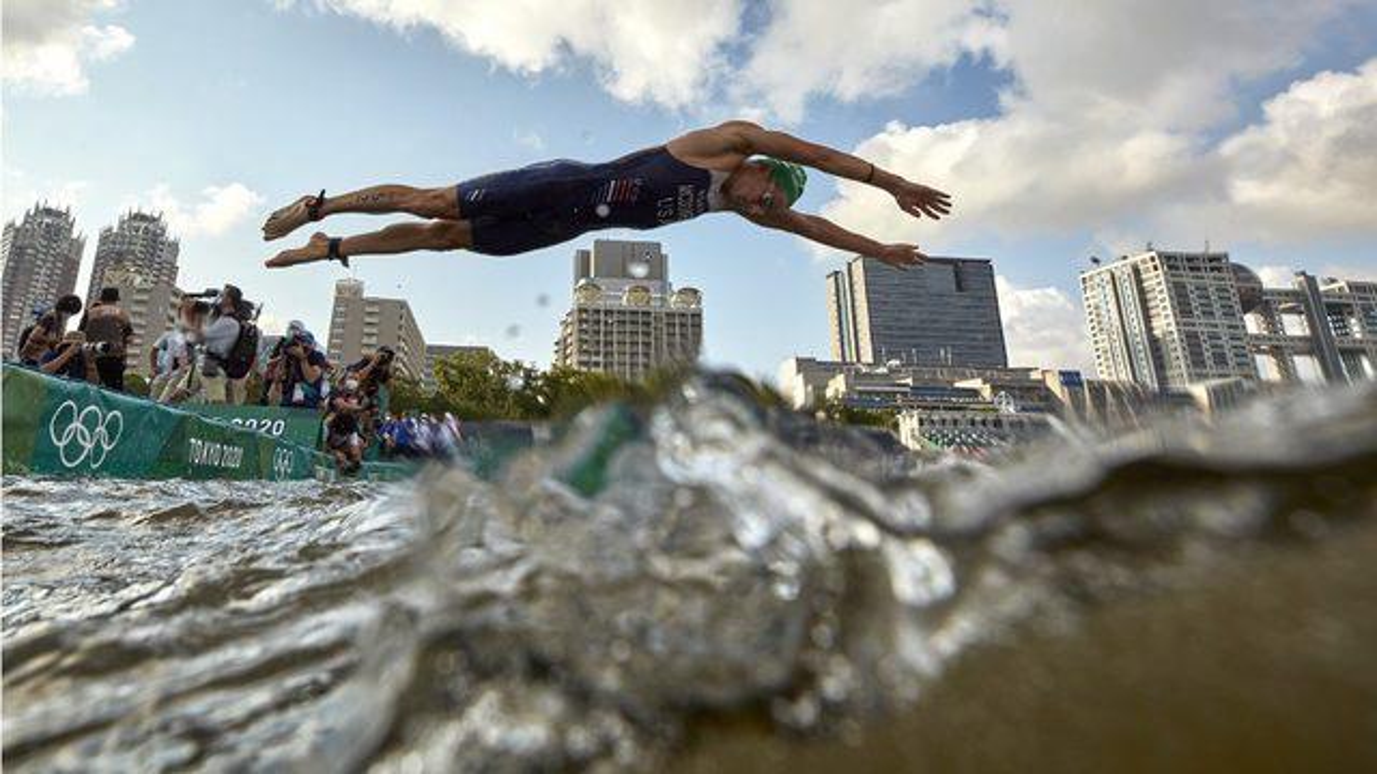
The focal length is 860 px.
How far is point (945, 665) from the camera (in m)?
0.87
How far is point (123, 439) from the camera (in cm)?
354.4
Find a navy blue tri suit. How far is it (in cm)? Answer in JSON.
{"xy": [584, 198], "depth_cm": 273.0}
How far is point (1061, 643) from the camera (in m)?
0.86
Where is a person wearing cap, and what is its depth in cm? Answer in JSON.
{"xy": [612, 198], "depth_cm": 272.1}
